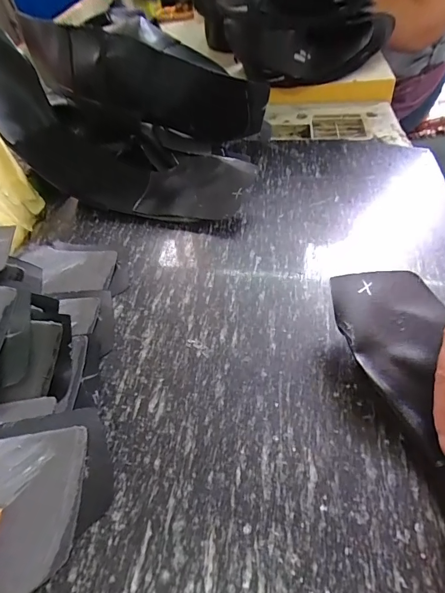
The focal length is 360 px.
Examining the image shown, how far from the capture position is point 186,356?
250 mm

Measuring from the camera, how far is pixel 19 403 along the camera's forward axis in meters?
0.215

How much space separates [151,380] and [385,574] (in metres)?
0.161

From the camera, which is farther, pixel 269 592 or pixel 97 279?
pixel 97 279

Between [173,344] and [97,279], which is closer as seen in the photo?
[173,344]

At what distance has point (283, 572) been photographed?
0.558ft

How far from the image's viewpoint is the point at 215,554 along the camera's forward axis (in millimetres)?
177

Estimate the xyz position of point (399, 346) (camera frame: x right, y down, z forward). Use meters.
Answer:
(0.108, 0.031, 0.220)

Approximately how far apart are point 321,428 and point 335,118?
0.457 m

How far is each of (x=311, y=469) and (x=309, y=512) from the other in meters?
0.021

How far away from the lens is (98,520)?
0.190 meters

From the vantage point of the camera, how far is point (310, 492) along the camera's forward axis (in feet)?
0.625

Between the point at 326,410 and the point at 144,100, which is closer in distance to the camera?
the point at 326,410

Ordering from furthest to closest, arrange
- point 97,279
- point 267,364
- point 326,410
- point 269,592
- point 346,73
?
point 346,73 → point 97,279 → point 267,364 → point 326,410 → point 269,592

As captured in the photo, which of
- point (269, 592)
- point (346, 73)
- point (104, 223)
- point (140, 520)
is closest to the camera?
point (269, 592)

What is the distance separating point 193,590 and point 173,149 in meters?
0.377

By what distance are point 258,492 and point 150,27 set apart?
0.503 metres

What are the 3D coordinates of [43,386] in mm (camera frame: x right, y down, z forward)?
(-110, 55, 223)

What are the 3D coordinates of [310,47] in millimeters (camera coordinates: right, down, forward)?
(123, -347, 503)

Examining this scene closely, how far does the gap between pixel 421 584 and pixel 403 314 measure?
138 millimetres

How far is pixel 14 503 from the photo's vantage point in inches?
7.42

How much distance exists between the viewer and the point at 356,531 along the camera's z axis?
0.178 metres

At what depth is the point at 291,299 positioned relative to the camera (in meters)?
0.276
